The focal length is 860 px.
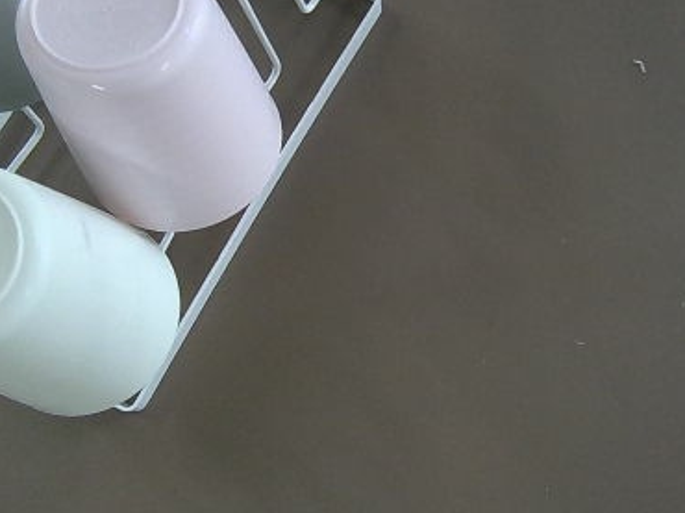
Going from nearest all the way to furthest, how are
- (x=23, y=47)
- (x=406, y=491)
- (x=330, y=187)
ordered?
(x=23, y=47) < (x=406, y=491) < (x=330, y=187)

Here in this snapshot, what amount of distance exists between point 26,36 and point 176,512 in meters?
0.221

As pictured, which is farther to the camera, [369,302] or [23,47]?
[369,302]

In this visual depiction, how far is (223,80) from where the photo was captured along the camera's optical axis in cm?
27.5

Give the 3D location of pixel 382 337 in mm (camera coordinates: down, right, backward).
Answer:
(38, 18, -396)

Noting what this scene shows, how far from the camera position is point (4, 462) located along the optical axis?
15.65 inches

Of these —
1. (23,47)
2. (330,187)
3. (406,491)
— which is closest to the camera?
(23,47)

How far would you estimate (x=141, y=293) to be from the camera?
29.0cm

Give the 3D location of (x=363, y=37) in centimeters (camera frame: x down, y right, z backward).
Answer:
(-10.6, 1.1, -42.0)

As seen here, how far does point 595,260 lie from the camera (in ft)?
1.295

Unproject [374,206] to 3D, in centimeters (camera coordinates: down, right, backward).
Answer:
(-2.4, 1.5, -40.7)

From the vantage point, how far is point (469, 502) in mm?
380

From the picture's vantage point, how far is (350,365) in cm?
39.4

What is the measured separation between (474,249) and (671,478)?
0.449 feet

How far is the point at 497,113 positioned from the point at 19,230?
240 millimetres

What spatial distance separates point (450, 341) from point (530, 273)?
0.049 metres

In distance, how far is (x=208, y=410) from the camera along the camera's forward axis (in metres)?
0.395

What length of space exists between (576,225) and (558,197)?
0.016 metres

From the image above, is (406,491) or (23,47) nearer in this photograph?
(23,47)

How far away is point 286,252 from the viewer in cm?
40.6

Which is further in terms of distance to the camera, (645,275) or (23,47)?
(645,275)

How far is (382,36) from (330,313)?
0.138 metres

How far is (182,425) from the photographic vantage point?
395mm
